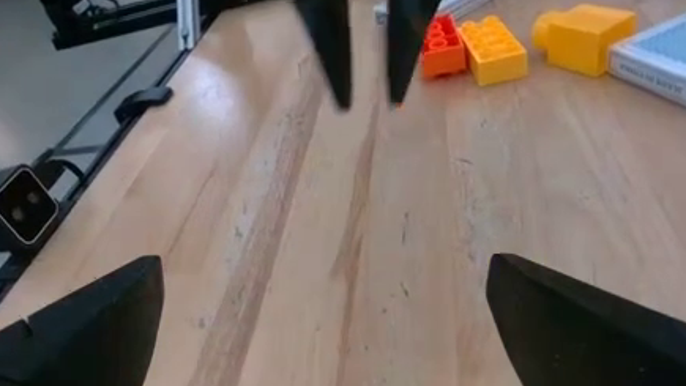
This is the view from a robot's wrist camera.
If a gripper meant to grasp the leftmost of the darker yellow brick at pixel (581, 37) or the orange brick at pixel (445, 43) in the image slipped onto the other one, which did it end up grasping?
the darker yellow brick
Is the darker yellow brick at pixel (581, 37) farther from the left or right edge of the photo?
left
